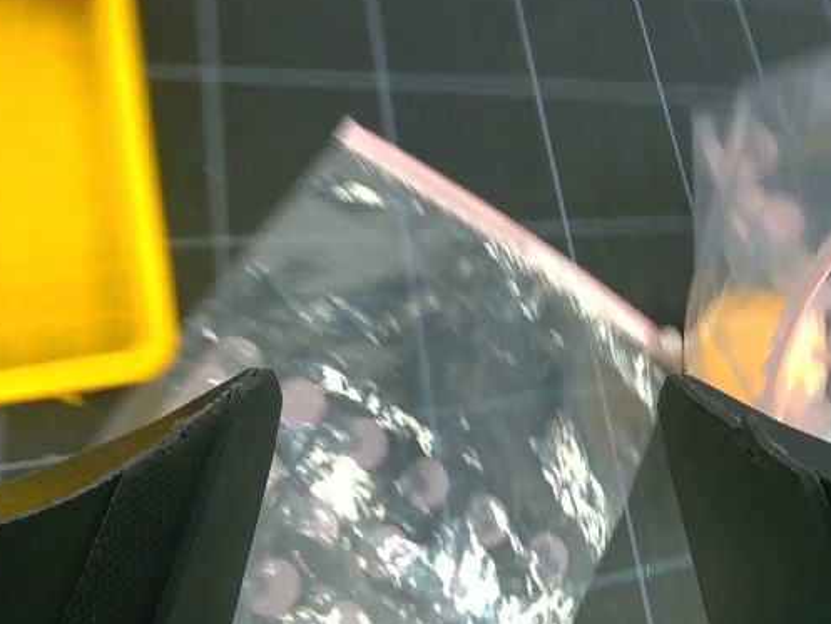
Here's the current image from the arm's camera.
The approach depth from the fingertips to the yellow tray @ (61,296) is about 13 centimetres.
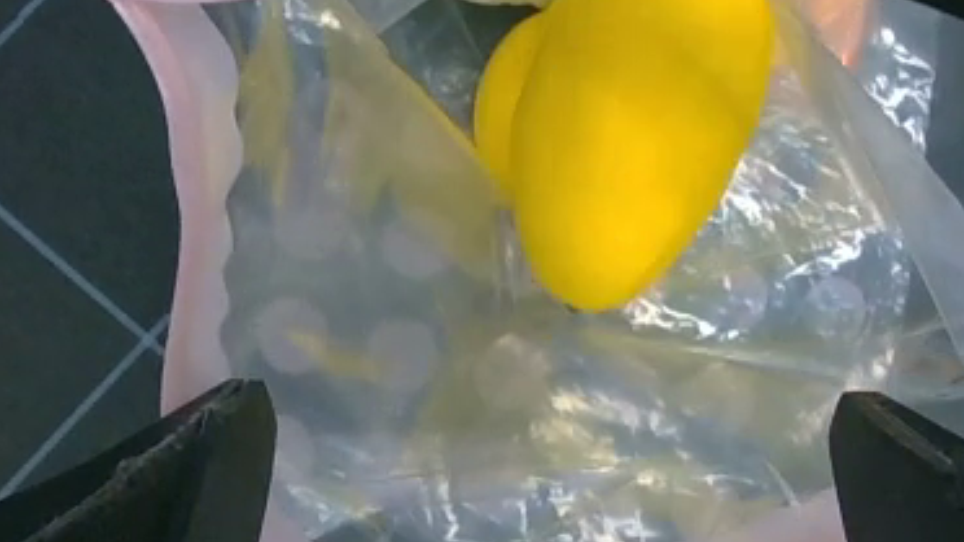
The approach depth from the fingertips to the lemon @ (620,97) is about 11 centimetres.
